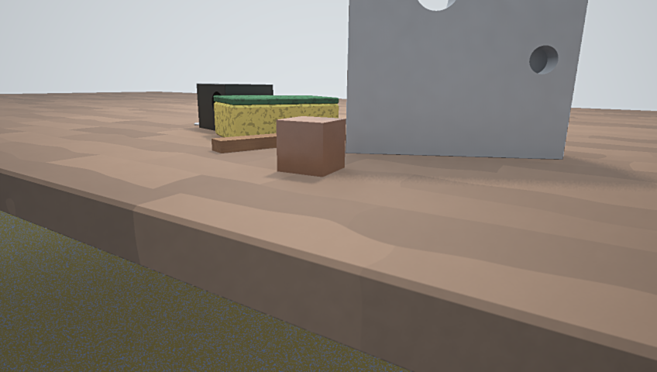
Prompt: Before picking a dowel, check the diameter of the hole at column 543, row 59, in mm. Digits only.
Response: 20

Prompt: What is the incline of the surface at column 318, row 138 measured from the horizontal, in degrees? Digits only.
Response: 90

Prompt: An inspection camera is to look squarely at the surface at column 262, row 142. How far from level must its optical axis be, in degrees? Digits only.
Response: 0

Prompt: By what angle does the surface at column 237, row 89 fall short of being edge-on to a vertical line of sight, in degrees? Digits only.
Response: 0

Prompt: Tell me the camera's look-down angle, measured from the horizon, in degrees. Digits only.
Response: 14

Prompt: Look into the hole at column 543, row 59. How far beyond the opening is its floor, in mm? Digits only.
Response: 19

